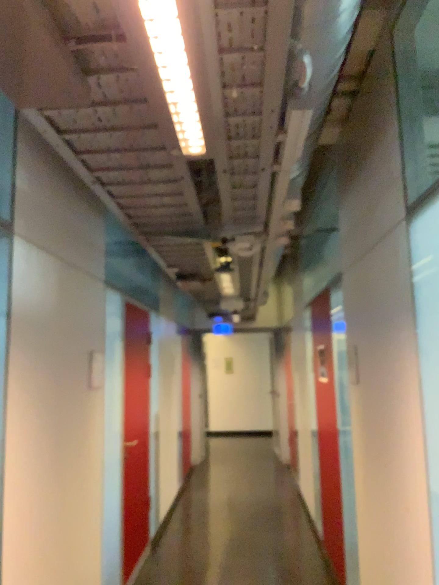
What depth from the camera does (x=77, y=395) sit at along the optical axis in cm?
259

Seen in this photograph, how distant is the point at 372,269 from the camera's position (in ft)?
7.65

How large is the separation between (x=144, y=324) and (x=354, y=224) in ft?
7.45

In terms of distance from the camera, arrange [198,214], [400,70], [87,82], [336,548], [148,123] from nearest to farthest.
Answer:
[87,82], [148,123], [400,70], [198,214], [336,548]

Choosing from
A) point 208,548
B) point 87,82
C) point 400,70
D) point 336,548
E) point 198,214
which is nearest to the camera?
point 87,82

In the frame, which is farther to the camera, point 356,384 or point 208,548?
point 208,548

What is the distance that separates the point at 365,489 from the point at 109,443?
1.60 meters

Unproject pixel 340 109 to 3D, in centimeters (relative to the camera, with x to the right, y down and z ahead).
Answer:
(70, -101, 282)

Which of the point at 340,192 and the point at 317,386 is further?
the point at 317,386

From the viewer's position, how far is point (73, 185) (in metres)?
2.60

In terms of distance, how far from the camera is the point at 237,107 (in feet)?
4.54

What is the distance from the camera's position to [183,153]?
5.23 feet

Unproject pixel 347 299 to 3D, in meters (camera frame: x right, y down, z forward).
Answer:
(0.76, 0.08, 2.92)

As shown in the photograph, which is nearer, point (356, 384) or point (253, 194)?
point (253, 194)

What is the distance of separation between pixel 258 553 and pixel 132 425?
159cm

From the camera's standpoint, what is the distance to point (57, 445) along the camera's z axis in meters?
2.28

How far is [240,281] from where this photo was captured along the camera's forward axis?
4.09 m

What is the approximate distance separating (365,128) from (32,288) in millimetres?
1693

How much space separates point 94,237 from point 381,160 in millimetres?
1681

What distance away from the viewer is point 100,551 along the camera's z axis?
2.96 meters

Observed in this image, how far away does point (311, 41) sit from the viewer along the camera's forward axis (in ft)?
4.60

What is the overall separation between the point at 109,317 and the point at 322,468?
202 cm

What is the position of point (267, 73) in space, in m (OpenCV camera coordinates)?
(0.12, -0.53, 1.23)
